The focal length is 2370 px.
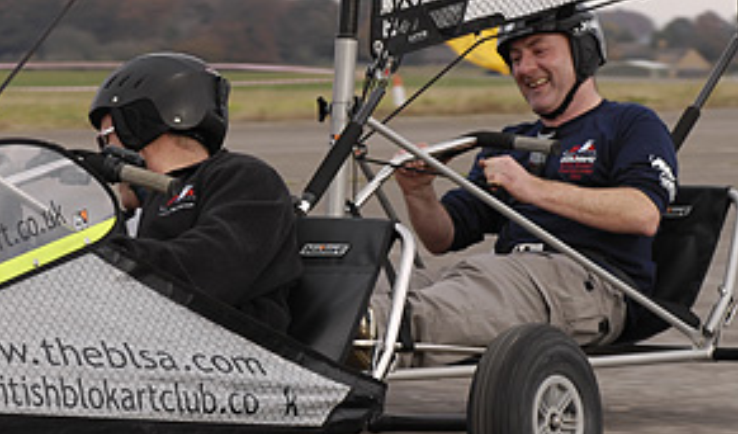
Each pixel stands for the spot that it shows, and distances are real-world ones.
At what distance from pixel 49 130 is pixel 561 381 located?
32.0 m

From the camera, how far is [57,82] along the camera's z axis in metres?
45.6

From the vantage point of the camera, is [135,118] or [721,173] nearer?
[135,118]

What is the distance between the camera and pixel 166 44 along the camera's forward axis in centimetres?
4222

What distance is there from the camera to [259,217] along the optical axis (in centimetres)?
697

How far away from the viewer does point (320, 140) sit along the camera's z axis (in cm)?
3434

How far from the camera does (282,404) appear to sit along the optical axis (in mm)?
6775

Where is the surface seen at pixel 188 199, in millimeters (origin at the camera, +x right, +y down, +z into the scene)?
(-537, -52, 7066)

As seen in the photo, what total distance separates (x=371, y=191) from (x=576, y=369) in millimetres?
2081

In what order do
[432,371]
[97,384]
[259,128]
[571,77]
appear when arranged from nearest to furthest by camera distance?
[97,384] → [432,371] → [571,77] → [259,128]

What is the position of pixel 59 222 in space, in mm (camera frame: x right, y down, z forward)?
(-832, 15, 6344)

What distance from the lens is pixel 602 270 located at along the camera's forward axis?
330 inches

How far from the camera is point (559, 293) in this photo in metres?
8.38

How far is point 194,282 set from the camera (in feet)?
22.2

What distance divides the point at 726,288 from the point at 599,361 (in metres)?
0.96

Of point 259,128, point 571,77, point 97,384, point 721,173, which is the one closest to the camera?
point 97,384

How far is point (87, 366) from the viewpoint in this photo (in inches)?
248

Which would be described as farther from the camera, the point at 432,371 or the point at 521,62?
the point at 521,62

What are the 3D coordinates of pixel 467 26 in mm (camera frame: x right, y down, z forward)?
(403, -776, 9706)

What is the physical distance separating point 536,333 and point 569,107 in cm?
217

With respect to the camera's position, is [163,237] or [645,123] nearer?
[163,237]

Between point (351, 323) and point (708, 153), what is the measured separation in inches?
969

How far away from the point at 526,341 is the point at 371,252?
0.68 m
